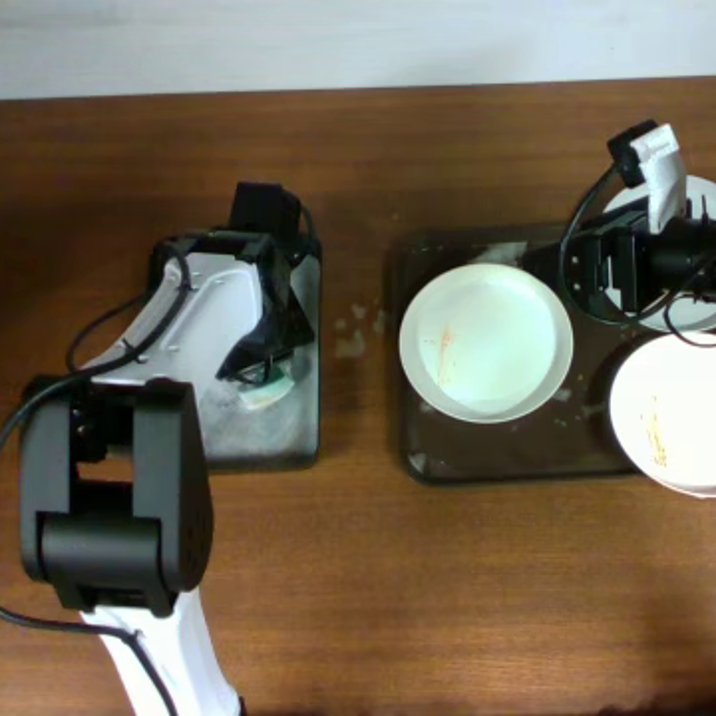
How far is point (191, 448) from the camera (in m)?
0.52
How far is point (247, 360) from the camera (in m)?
0.85
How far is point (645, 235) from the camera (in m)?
0.67
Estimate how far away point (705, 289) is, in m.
0.67
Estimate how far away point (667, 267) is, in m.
0.67
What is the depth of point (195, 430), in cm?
52.3
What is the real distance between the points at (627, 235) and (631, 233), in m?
0.003
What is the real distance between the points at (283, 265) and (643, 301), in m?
0.28
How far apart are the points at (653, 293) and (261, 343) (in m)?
0.35
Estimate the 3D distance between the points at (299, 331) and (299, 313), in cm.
1.8
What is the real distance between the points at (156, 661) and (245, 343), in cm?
31.3
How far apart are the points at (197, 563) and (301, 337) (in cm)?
36.6
